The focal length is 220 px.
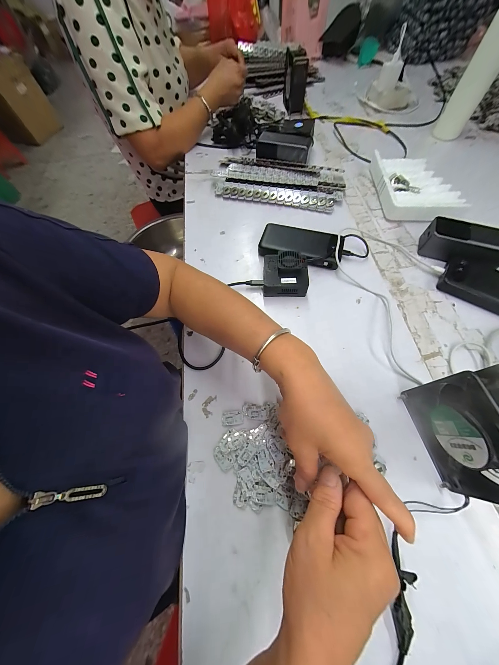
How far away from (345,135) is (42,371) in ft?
3.012

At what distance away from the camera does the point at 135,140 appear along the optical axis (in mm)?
569

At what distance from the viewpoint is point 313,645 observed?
0.437 feet

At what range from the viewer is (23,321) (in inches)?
6.00

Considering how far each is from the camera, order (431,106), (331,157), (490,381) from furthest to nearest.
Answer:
(431,106) → (331,157) → (490,381)

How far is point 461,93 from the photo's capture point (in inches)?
21.74

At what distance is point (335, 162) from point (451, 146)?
1.109 feet

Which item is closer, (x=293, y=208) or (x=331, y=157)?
(x=293, y=208)

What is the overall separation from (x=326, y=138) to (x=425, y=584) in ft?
3.111

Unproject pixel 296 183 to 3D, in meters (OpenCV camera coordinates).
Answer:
(0.110, -0.348, 0.519)

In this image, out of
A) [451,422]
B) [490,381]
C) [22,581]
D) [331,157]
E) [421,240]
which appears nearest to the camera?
[22,581]

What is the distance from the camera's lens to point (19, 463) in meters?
0.145

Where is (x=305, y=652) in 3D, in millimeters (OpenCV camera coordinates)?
(34, 191, 133)

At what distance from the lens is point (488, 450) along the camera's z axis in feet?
0.705

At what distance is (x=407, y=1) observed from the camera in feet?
2.884

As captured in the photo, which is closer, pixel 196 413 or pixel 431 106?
pixel 196 413

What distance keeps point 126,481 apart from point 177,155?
0.759 metres

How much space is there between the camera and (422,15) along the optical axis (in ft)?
2.591

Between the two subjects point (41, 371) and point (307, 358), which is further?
point (307, 358)

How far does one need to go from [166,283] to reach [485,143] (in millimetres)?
951

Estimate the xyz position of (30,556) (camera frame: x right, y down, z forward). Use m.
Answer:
(-0.131, 0.135, 0.133)

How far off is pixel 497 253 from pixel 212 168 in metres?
0.631

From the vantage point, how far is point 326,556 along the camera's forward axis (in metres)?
0.153
